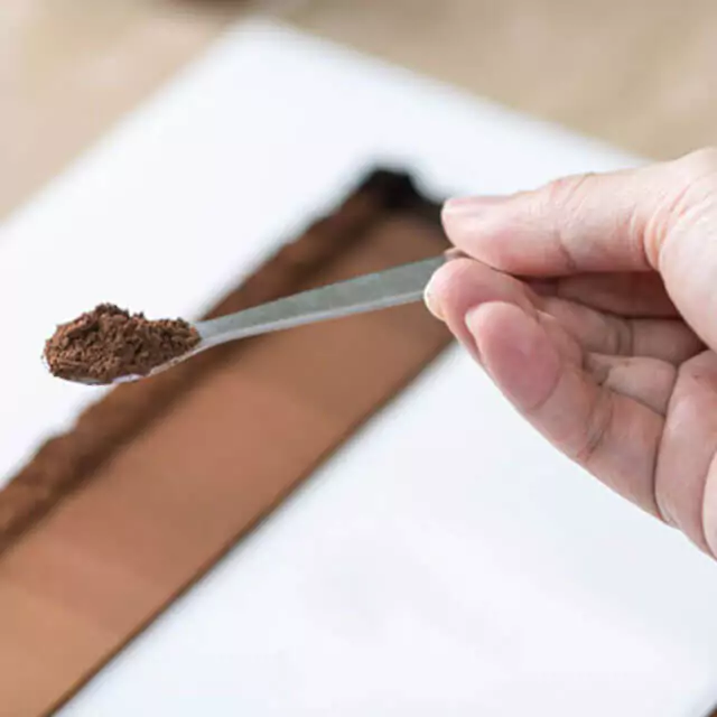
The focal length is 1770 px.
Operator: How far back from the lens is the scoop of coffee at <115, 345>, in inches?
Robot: 14.0 in.
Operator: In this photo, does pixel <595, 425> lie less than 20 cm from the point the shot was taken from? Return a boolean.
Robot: false
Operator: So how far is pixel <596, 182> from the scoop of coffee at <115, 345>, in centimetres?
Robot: That's roughly 11.2 cm.
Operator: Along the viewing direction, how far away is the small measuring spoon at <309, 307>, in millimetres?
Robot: I'd say 375 mm.
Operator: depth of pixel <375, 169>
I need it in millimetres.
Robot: Close to 478 mm.
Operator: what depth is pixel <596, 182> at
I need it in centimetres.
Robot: Maybe 38.8 cm.
